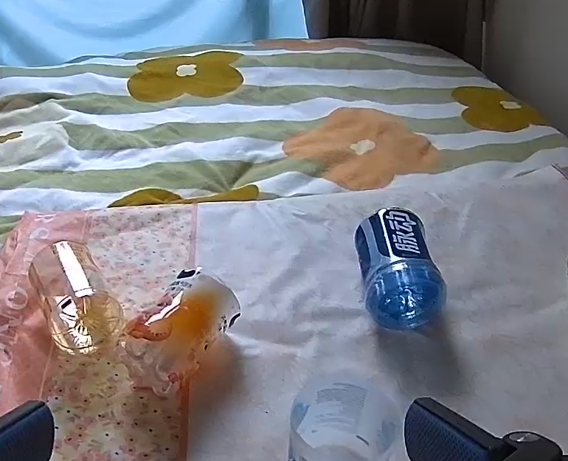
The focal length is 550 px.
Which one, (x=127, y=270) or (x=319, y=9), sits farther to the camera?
(x=319, y=9)

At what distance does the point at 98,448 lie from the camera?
13.60 inches

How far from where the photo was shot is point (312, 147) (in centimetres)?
101.0

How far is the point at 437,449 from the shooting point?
0.394 feet

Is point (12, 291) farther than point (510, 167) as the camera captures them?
No

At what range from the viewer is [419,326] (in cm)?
43.4

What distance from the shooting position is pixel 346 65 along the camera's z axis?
1.273m

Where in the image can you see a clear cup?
(77, 297)

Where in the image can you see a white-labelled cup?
[336, 445]

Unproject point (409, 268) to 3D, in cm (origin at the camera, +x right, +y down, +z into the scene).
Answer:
(9.5, 2.8, 41.2)

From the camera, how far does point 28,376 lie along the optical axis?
388mm

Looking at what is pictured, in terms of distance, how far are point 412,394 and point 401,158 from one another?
0.657m

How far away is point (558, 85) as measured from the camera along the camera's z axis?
1.249 m

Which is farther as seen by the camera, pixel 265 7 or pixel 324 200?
pixel 265 7

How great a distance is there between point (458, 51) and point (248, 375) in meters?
1.481

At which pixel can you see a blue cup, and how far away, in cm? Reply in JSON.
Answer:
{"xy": [399, 270], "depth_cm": 41.3}

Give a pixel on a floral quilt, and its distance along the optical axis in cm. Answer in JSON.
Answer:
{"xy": [106, 122], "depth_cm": 107.3}

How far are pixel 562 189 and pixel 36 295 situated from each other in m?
0.584

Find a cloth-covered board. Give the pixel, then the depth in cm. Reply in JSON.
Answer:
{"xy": [292, 277], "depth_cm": 48.2}

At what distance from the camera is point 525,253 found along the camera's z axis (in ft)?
1.702

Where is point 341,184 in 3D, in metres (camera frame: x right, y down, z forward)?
(0.096, -0.078, 0.918)

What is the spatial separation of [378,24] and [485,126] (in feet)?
2.114

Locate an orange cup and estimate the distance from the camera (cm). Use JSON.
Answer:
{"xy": [181, 330], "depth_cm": 36.5}
